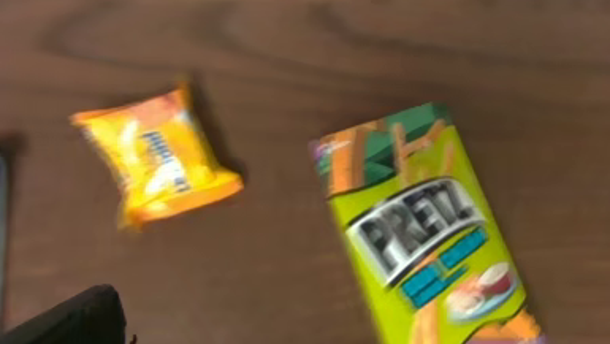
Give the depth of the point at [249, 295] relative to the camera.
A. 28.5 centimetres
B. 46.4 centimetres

A

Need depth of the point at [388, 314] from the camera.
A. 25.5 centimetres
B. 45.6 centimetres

A

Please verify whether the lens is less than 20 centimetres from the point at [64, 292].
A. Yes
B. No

B

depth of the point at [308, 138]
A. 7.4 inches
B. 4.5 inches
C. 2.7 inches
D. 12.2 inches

D

